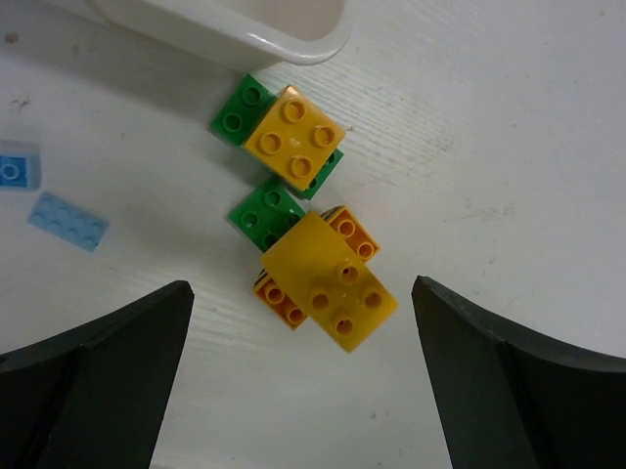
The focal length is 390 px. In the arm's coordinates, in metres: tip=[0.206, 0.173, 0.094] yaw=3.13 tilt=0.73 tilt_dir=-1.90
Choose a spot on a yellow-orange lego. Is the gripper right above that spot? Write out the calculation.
Yellow-orange lego: pixel (296, 137)
Spot straight below the gripper: (295, 279)
Gap right in the picture: about 0.004 m
Gap up in the picture: about 0.058 m
Picture right, in the arm's axes = (cos(yaw), sin(yaw)) = (cos(3.13), sin(3.13)) = (-1.000, 0.012)
Picture up, in the arm's axes = (-sin(yaw), cos(yaw)) = (-0.012, -1.000)
Move = gap right * picture right + gap up * picture up = 0.004 * (-1.000, 0.012) + 0.058 * (-0.012, -1.000) = (-0.005, -0.058) m
New position = tip + move = (0.206, 0.173) + (-0.005, -0.058) = (0.201, 0.115) m
Length of the move = sqrt((-0.005)^2 + (-0.058)^2) = 0.058 m
Lined up (within 0.02 m)? 0.058 >= 0.02, so no
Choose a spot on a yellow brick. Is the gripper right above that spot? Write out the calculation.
Yellow brick: pixel (337, 217)
Spot straight below the gripper: (295, 279)
Gap right in the picture: about 0.029 m
Gap up in the picture: about 0.020 m
Picture right, in the arm's axes = (cos(yaw), sin(yaw)) = (cos(3.13), sin(3.13)) = (-1.000, 0.012)
Picture up, in the arm's axes = (-sin(yaw), cos(yaw)) = (-0.012, -1.000)
Move = gap right * picture right + gap up * picture up = 0.029 * (-1.000, 0.012) + 0.020 * (-0.012, -1.000) = (-0.029, -0.020) m
New position = tip + move = (0.206, 0.173) + (-0.029, -0.020) = (0.177, 0.153) m
Length of the move = sqrt((-0.029)^2 + (-0.020)^2) = 0.035 m
Lined up (within 0.02 m)? 0.035 >= 0.02, so no
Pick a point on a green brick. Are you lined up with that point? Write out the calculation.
Green brick: pixel (250, 102)
Spot straight below the gripper: (295, 279)
Gap right in the picture: about -0.010 m
Gap up in the picture: about 0.077 m
Picture right, in the arm's axes = (cos(yaw), sin(yaw)) = (cos(3.13), sin(3.13)) = (-1.000, 0.012)
Picture up, in the arm's axes = (-sin(yaw), cos(yaw)) = (-0.012, -1.000)
Move = gap right * picture right + gap up * picture up = -0.010 * (-1.000, 0.012) + 0.077 * (-0.012, -1.000) = (0.009, -0.077) m
New position = tip + move = (0.206, 0.173) + (0.009, -0.077) = (0.215, 0.096) m
Length of the move = sqrt(0.009^2 + (-0.077)^2) = 0.078 m
Lined up (within 0.02 m)? 0.078 >= 0.02, so no
